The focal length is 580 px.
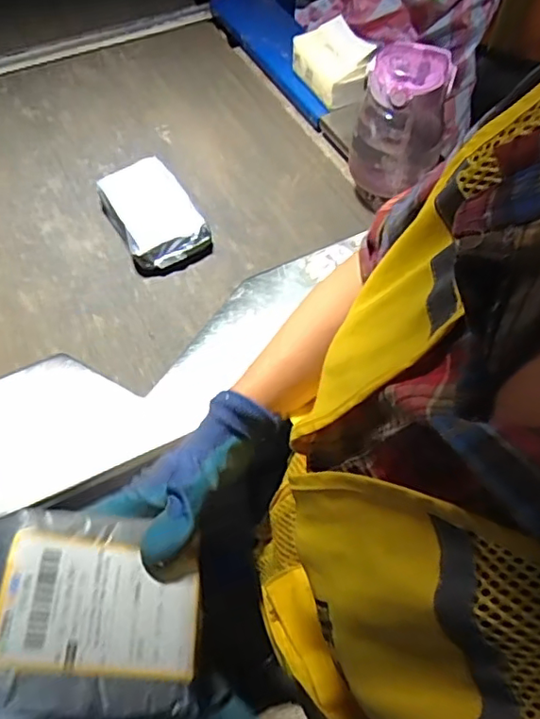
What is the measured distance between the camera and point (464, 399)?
9.57 inches

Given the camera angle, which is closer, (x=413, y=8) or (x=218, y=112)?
(x=218, y=112)

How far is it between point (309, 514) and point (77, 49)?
0.99m

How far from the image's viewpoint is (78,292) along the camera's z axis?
28.88 inches

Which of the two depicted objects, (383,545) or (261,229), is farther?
(261,229)

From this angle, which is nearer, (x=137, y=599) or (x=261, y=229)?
(x=137, y=599)

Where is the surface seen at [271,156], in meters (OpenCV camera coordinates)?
(0.002, -0.314, 0.902)

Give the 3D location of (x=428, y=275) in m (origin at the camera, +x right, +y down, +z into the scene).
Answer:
(0.085, -0.046, 0.316)

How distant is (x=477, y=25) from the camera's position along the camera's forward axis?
1.36m

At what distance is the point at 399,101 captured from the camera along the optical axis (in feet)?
2.20

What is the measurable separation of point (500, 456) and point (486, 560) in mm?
50

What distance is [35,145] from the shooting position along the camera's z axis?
874 millimetres

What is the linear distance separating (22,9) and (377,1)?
0.93 m

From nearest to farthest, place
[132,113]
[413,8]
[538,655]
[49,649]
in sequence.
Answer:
[538,655] < [49,649] < [132,113] < [413,8]

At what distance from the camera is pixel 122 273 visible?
750 millimetres

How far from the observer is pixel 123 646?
356 mm

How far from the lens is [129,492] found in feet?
1.48

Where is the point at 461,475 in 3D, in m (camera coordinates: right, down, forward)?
(0.083, 0.050, 0.254)

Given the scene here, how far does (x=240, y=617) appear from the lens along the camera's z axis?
4.246ft

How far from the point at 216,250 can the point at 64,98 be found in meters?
0.42

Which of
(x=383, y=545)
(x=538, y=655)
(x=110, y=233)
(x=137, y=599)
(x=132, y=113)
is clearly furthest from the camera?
(x=132, y=113)

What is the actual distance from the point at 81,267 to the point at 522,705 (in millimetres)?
683

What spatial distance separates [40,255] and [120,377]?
0.23m
